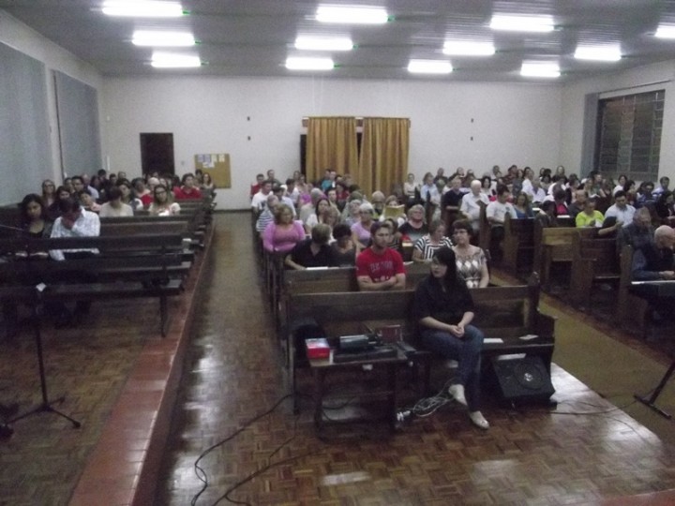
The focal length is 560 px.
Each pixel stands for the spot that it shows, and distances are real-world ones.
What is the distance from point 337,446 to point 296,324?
87 cm

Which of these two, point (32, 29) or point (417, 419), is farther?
point (32, 29)

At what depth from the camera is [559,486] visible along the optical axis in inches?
112

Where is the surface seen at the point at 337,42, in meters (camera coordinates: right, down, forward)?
(-0.01, -3.76, 10.02)

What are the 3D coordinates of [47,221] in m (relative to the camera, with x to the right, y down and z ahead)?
(-2.83, -0.31, 5.47)

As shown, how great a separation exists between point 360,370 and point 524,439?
1345 millimetres

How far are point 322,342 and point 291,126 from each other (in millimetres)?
12394

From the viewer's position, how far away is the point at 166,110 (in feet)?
47.8

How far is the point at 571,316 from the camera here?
19.1 ft

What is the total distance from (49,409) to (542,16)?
7.91 meters

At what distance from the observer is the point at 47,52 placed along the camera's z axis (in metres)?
9.62

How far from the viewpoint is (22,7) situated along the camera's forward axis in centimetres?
754

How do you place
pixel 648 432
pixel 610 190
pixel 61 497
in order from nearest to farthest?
1. pixel 61 497
2. pixel 648 432
3. pixel 610 190

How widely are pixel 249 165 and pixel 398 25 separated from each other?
290 inches

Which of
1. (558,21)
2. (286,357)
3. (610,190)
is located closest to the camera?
(286,357)

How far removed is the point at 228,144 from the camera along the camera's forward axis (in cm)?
1494

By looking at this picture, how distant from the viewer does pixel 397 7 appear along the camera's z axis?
760 centimetres

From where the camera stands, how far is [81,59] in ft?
38.6

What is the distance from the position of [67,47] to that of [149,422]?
31.6ft

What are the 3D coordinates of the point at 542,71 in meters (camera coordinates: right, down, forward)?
(4.99, -4.42, 13.65)

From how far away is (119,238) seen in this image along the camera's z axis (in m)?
4.43

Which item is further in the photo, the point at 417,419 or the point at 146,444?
the point at 417,419

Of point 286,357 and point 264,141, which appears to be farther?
point 264,141
